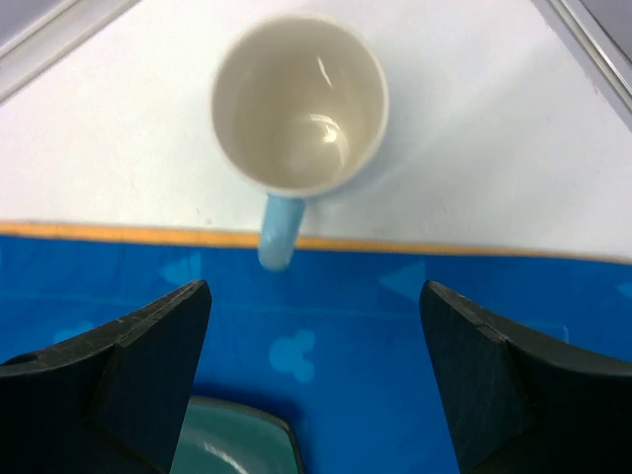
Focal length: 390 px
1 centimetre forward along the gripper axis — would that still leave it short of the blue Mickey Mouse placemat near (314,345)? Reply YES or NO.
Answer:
YES
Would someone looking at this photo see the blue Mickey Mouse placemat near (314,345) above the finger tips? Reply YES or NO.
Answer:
NO.
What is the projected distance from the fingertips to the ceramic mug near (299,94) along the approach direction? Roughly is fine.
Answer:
Still 12 centimetres.
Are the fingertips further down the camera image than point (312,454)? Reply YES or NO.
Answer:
NO.
